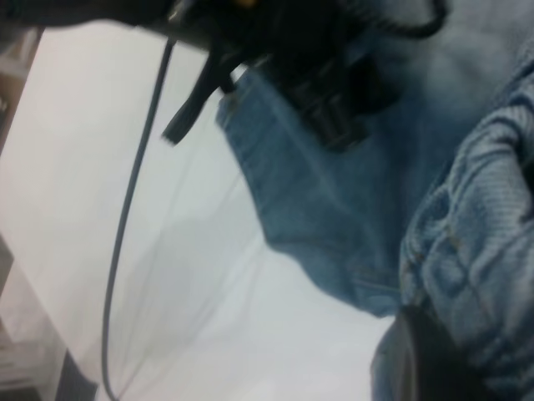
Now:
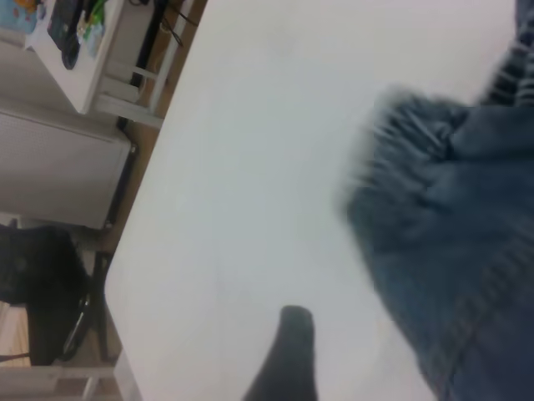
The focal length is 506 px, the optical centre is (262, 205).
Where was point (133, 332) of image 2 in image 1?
[22, 228]
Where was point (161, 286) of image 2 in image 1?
[44, 189]
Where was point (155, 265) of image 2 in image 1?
[38, 174]
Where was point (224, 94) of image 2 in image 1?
[90, 39]
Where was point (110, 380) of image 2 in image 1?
out of view
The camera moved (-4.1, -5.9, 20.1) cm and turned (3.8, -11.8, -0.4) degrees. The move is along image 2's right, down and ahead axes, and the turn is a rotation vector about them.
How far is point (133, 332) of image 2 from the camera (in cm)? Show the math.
Same point in image 1: (22, 228)
Lens distortion: small
Without the rotation = (22, 228) rotated by (-3.8, 11.8, 0.4) degrees = (139, 258)
Shift in y = 258 - 332 = -74 px
Pixels from centre = 258 - 205 = 53 px
Depth = (focal length * move down - pixels from centre * move ahead) / shift = (506 * (-5.9) - 53 * 20.1) / (-74) = (-2985.4 - 1065.3) / (-74) = -4050.7 / (-74) = 54.7 cm
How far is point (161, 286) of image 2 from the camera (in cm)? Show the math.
Same point in image 1: (44, 189)
Lens distortion: small
Without the rotation = (44, 189) rotated by (-3.8, 11.8, 0.4) degrees = (159, 222)
Shift in y = 222 - 286 = -64 px
Pixels from centre = 222 - 205 = 17 px
Depth = (focal length * move down - pixels from centre * move ahead) / shift = (506 * (-5.9) - 17 * 20.1) / (-64) = (-2985.4 - 341.7) / (-64) = -3327.1 / (-64) = 52.0 cm
